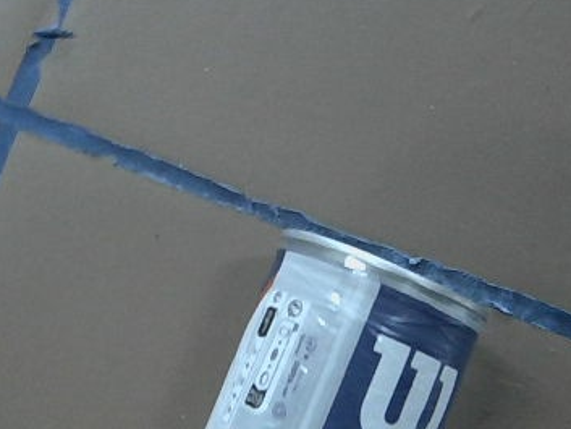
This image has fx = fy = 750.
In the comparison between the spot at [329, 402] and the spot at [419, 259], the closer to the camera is the spot at [329, 402].
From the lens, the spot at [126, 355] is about 30 centimeters away.
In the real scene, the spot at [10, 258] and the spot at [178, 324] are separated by 7 centimeters, point to point.
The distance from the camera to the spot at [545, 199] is 31 centimeters.
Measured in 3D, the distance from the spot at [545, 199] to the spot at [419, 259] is 6 centimeters.
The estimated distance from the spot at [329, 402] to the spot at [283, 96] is 14 centimeters.
